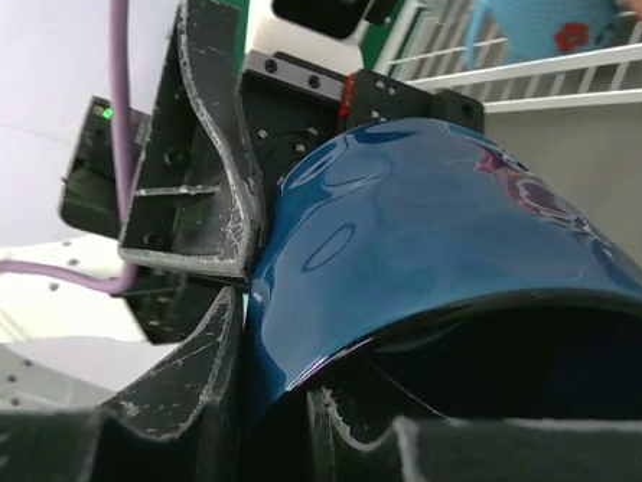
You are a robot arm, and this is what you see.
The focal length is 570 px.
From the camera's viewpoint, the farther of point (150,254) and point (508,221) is point (150,254).
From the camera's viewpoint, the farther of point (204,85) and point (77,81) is point (77,81).
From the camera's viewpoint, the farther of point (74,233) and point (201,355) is point (74,233).
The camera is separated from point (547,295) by 3.2 inches.
